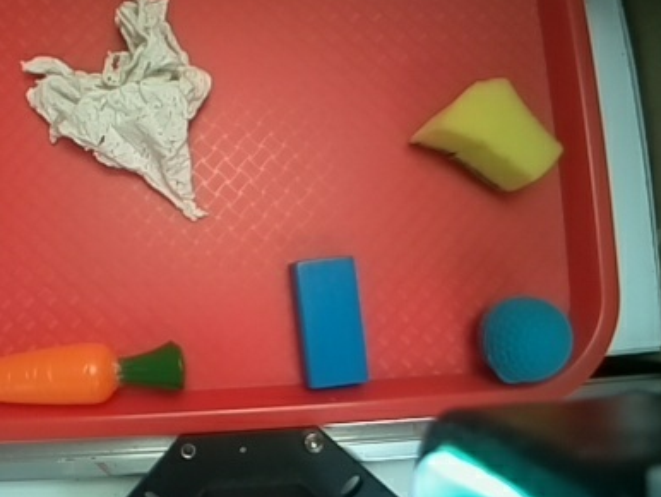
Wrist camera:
<question>Is point x=406, y=16 or is point x=197, y=396 the farther one from the camera? Answer in a sentence.</question>
<answer>I think point x=406, y=16.</answer>
<question>Checking: how far is point x=244, y=317 from point x=552, y=311 (inches)? Tell me briefly.</question>
<answer>Close to 5.9 in.</answer>
<question>Check: point x=244, y=317 nearer than 20 in to camera? Answer yes or no.</question>
<answer>Yes.</answer>
<question>What's the depth to point x=160, y=216 (inches)? Tell me briefly.</question>
<answer>About 10.8 in from the camera.</answer>
<question>How far away does point x=351, y=311 sit from the point where this was shot (inches)? Tell me briefly.</question>
<answer>Somewhere near 10.9 in.</answer>
<question>Depth of point x=113, y=355 from the viewer (inches)? Answer in a sentence.</question>
<answer>The depth is 10.2 in.</answer>
<question>How far off is point x=552, y=311 from whoever took this picture (inches)? Tell me briefly.</question>
<answer>Close to 11.5 in.</answer>
<question>Say how far point x=351, y=311 is from point x=160, y=216. (in inches) Answer in a sentence.</question>
<answer>I get 4.1 in.</answer>
